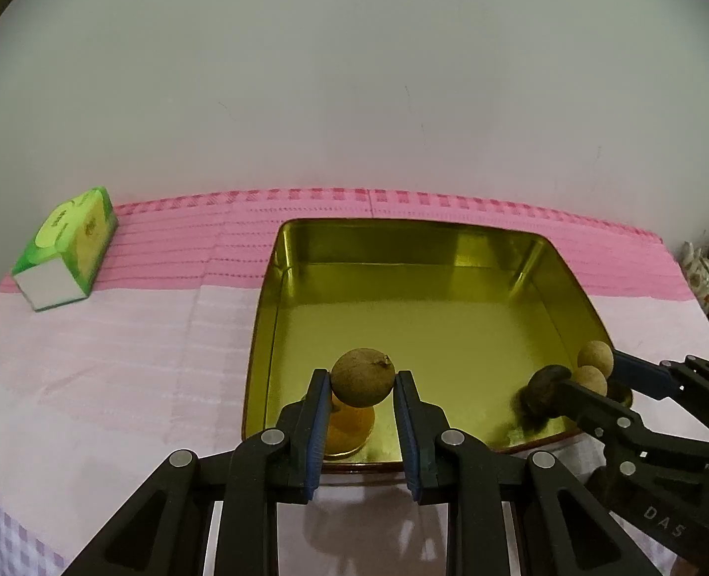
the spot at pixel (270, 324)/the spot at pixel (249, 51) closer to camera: The spot at pixel (270, 324)
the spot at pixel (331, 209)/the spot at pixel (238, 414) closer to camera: The spot at pixel (238, 414)
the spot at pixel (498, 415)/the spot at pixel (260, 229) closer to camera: The spot at pixel (498, 415)
